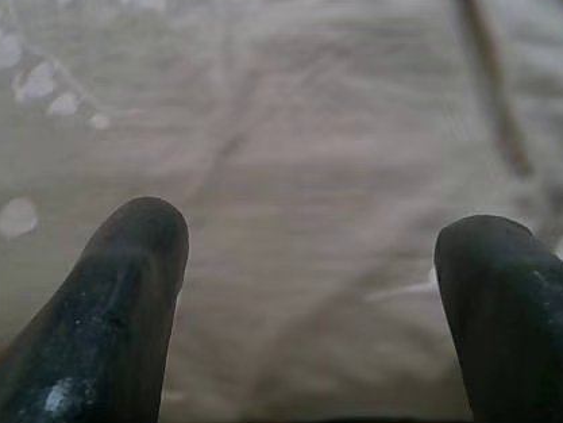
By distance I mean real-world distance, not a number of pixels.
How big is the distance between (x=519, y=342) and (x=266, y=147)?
0.227m

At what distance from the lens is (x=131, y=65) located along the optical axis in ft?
0.984

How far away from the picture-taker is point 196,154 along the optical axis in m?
0.289

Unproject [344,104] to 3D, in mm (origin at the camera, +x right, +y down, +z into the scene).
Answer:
(34, -57, 294)

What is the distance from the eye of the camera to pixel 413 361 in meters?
0.276

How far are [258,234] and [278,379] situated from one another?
0.243 feet

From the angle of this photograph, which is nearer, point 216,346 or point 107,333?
point 107,333

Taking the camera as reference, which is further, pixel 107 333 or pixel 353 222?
pixel 353 222

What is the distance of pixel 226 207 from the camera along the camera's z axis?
0.931 ft

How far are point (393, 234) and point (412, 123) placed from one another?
6.1 cm

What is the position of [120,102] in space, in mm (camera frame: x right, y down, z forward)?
(-88, -60, 296)

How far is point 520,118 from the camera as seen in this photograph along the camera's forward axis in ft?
0.947

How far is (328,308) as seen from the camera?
0.905 feet

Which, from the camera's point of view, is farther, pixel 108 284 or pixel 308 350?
pixel 308 350

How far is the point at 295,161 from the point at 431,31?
0.106m

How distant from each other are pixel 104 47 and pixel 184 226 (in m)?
0.234

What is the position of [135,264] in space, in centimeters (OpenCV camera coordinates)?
(-2.0, 0.7, 7.3)

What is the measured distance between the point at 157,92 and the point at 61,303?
9.74 inches

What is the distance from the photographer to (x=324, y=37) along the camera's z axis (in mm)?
302

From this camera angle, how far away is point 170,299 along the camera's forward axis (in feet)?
0.302

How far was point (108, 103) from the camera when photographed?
11.63 inches
